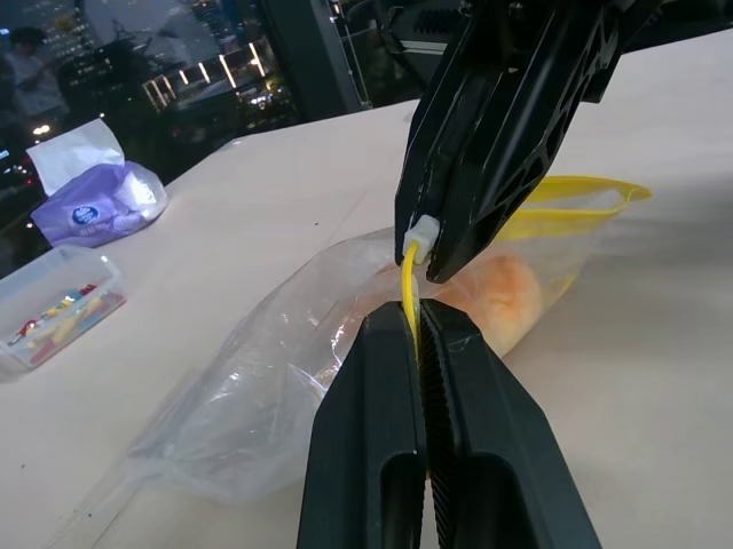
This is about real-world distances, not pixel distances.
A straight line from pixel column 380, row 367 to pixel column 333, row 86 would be 909 mm long.
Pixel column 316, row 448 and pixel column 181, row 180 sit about 674 mm from each other.
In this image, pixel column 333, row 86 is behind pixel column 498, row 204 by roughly 781 mm.
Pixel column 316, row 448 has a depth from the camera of 63 mm.
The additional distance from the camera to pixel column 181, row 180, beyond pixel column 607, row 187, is 448 mm.
